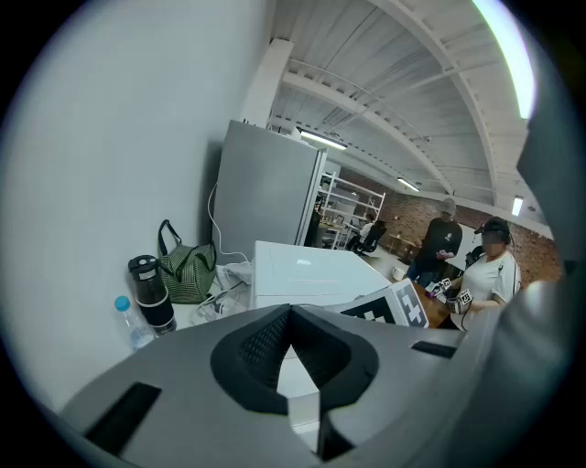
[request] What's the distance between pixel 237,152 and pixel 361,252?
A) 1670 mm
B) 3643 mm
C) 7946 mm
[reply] B)
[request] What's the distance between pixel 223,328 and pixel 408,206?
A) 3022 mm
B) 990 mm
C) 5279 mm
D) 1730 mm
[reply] C)
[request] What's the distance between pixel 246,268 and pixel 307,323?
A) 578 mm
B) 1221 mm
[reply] A)
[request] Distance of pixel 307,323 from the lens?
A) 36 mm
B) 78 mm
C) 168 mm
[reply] B)
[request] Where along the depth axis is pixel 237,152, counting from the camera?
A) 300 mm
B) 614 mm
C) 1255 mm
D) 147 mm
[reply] B)
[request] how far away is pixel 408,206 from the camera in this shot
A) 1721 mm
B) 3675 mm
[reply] B)
